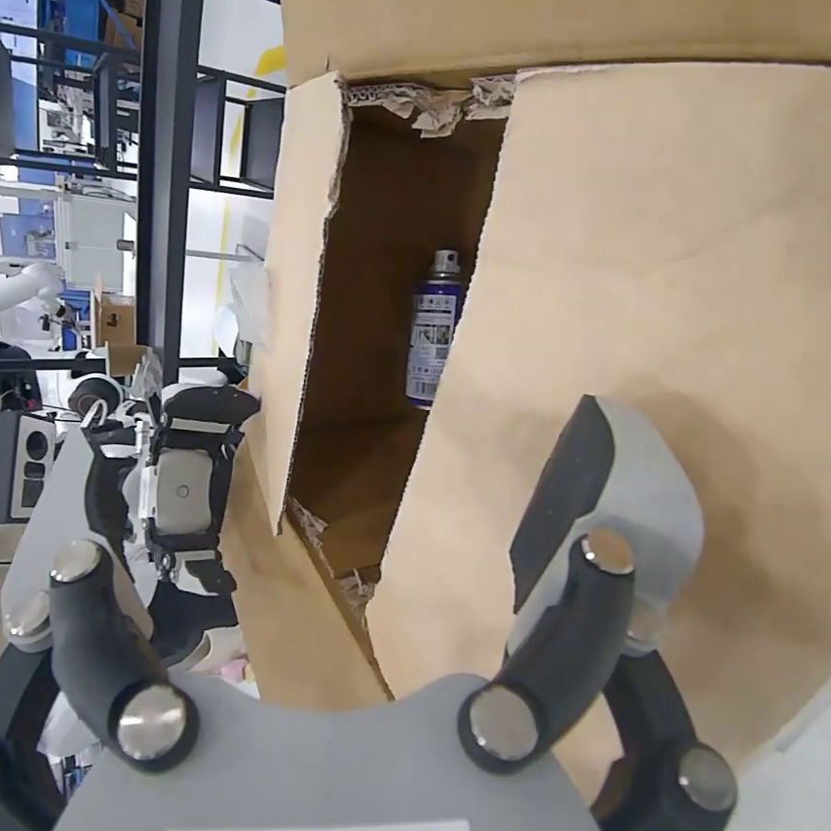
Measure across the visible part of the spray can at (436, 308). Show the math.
Actual span ≈ 11.7 cm
Edge pixels: (418, 406), (447, 250)
Span in the image = √((447 − 418)² + (406 − 250)²) = 159 px
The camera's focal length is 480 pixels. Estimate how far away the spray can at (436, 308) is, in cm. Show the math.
Depth = focal length × actual span ÷ span in the image = 480 × 11.7 ÷ 159 = 35.3 cm
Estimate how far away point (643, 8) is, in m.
0.10
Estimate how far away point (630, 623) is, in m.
0.08
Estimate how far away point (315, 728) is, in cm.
6.0
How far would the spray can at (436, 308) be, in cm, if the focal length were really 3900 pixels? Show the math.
Depth = focal length × actual span ÷ span in the image = 3900 × 11.7 ÷ 159 = 287.0 cm
